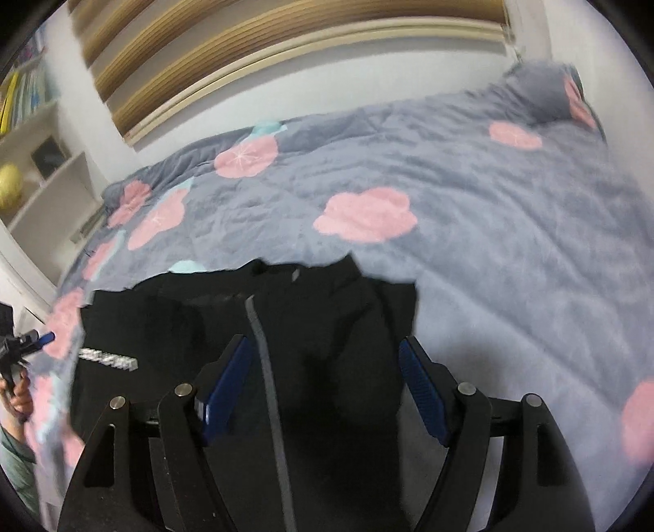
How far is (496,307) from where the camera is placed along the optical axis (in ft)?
0.717

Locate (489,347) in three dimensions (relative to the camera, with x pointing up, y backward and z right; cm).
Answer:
(-7.3, -19.7, 15.7)

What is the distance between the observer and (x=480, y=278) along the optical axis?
0.801ft

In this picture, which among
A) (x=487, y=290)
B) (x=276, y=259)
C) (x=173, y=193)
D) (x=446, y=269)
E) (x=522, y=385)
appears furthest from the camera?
(x=173, y=193)

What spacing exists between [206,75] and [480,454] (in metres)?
0.865

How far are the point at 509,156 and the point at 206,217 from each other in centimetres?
62.7

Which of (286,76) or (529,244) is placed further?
(286,76)

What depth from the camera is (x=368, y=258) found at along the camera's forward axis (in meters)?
0.306

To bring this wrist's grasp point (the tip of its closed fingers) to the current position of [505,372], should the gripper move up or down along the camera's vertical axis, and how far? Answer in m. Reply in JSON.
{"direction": "down", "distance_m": 0.055}

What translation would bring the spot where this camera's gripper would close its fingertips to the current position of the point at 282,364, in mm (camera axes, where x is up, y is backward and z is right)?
(-28, -36, -32)

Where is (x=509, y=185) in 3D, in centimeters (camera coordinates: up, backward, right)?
(13.5, -30.0, 28.8)

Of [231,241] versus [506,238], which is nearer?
[506,238]

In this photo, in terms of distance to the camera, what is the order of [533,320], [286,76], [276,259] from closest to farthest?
[533,320], [276,259], [286,76]

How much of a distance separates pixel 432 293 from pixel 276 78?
0.692m

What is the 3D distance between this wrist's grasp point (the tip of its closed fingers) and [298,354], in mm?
52

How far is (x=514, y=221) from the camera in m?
0.266

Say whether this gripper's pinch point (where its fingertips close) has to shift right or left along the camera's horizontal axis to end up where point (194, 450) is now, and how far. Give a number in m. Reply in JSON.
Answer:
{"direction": "left", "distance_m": 0.035}

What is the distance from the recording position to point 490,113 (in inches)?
15.82

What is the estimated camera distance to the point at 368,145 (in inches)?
18.70

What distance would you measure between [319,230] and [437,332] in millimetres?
219

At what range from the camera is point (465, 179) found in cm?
33.4

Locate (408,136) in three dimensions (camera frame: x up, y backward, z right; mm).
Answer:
(285, -454, 173)

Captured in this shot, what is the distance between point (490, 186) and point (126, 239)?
2.954ft

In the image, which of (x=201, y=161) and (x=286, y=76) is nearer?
(x=286, y=76)

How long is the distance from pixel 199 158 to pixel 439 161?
2.335 feet

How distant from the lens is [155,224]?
55.0 cm

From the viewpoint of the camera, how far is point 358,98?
1.938 feet
